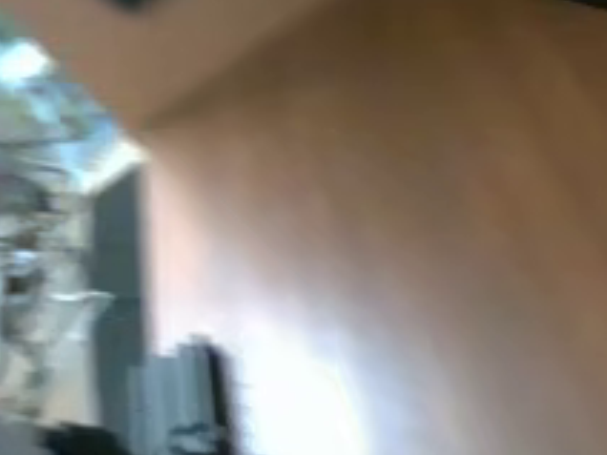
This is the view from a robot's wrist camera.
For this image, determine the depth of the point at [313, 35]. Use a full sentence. The distance between the lens and the point at [313, 35] is 34.7 in.
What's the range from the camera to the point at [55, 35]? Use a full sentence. The camera's distance to the point at [55, 35] comes out to 35.3 in.
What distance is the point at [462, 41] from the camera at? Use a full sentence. The z-distance from the camera to the point at [462, 41] is 29.6 in.
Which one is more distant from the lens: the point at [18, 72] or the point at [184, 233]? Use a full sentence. Of the point at [18, 72] and the point at [184, 233], the one sitting further away is the point at [18, 72].
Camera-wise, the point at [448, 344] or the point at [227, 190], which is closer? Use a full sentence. Out of the point at [448, 344] and the point at [227, 190], closest to the camera is the point at [448, 344].
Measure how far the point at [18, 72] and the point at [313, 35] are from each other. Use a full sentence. The Euclidean distance from the point at [18, 72] to the point at [313, 35] measures 75.1 in.
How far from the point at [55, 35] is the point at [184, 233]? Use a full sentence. The distance of the point at [184, 233] from the point at [55, 35] is about 9.7 in.
